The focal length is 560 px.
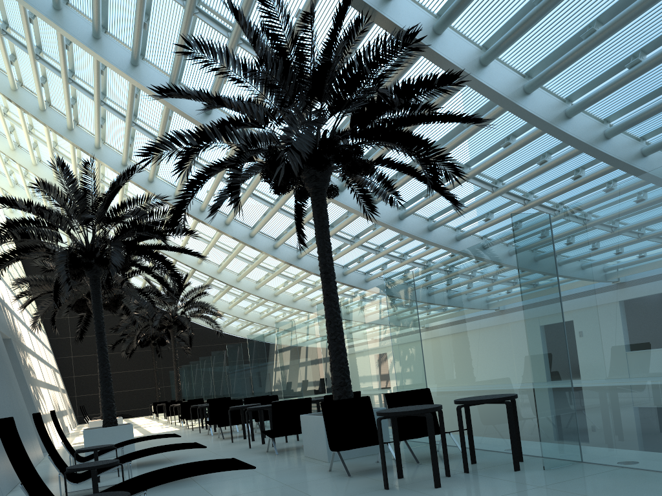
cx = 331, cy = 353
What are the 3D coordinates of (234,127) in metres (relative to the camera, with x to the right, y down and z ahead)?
(-1.51, -3.51, 8.78)

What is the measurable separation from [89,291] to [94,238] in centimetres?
610

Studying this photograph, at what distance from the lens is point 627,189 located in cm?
511

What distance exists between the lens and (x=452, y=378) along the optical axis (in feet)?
25.9

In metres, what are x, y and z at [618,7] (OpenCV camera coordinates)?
(4.17, -5.02, 8.18)

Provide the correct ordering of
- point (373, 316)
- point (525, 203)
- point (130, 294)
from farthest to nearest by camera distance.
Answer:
point (130, 294)
point (525, 203)
point (373, 316)

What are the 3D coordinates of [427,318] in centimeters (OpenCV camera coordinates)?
(143, -50, 835)

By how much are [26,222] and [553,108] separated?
10.8 m

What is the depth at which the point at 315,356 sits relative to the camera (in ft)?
41.7

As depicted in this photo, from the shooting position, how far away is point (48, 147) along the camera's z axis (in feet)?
67.9

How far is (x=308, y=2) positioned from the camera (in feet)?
31.1

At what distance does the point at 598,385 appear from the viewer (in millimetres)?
5600

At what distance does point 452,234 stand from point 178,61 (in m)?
8.47

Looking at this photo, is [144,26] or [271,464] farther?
[144,26]

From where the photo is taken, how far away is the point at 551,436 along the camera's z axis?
575cm

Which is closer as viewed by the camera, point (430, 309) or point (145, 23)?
point (430, 309)

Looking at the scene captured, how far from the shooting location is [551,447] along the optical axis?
5738 mm

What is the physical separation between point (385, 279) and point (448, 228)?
29.4 ft

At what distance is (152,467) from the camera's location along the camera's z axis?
948 centimetres

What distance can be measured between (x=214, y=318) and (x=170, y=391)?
5.68 m

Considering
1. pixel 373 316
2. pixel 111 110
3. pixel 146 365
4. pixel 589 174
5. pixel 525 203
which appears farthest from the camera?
pixel 146 365

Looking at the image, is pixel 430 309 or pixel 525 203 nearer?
pixel 430 309

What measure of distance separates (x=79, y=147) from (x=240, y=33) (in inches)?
394
